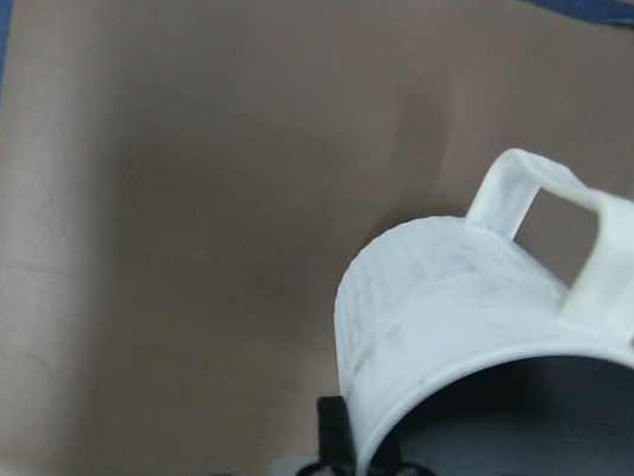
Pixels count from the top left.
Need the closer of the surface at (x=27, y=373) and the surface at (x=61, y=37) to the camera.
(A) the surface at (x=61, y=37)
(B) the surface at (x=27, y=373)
A
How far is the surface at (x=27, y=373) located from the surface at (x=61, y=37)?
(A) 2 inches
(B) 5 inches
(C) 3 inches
B
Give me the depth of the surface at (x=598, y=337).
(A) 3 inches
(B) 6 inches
B
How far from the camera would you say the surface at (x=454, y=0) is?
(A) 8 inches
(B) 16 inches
A
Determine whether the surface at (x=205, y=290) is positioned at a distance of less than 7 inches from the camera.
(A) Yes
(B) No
B
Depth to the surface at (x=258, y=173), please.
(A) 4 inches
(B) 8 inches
B
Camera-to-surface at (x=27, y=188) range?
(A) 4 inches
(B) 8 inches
B
